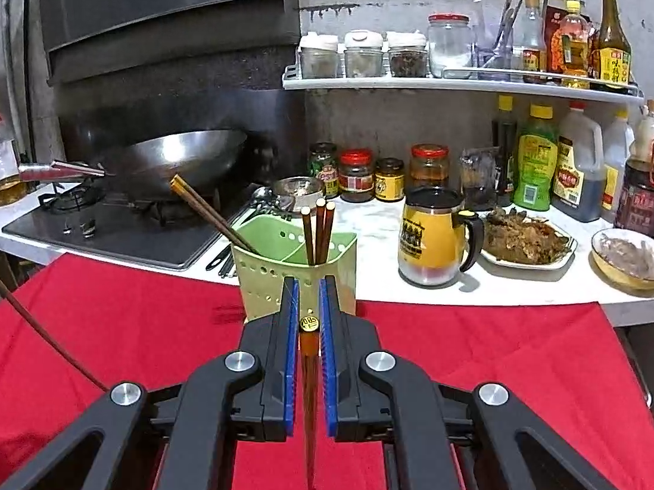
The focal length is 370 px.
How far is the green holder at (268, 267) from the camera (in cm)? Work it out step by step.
Actual span: about 14.3 cm
Edge pixels: (235, 269), (356, 261)
Apparent span = sqrt((356 - 235)^2 + (269 - 261)^2) = 121 px
Depth = focal length * actual span / apparent span = 370 * 14.3 / 121 = 43.7 cm
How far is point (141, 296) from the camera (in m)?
0.538
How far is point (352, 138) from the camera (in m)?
0.877
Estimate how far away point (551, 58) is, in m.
0.606
